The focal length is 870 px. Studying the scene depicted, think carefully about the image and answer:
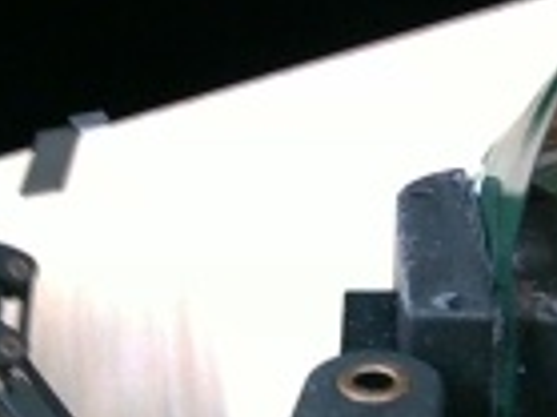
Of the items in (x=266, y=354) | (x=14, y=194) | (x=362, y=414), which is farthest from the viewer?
(x=14, y=194)

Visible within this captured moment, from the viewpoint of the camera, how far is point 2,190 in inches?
17.53

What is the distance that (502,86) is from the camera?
1.347 ft

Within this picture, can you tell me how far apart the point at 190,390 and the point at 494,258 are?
261 millimetres

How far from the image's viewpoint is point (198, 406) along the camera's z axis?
0.33 m

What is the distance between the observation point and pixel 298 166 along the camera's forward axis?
405mm

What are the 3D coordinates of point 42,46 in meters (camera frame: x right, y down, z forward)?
(-0.225, -0.158, 0.871)

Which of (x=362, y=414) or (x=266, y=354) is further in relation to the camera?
(x=266, y=354)

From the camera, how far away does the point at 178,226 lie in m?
0.40

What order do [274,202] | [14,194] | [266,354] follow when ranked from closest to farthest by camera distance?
[266,354], [274,202], [14,194]

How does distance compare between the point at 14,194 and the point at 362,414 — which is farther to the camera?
the point at 14,194

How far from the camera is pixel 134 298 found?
1.220ft

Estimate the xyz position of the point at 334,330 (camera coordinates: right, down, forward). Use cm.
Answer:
(2.2, 4.6, 33.4)

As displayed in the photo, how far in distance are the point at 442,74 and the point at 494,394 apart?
36.6 cm

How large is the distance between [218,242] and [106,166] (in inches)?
3.47

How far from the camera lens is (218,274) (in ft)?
1.21

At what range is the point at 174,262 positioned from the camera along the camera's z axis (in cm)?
38.1

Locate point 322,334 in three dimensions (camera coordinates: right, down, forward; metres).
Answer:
(0.018, 0.048, 0.334)

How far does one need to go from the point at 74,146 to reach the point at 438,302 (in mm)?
399

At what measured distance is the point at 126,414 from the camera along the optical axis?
33.3 cm

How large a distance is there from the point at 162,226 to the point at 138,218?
0.048ft

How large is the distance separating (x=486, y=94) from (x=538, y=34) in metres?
0.05
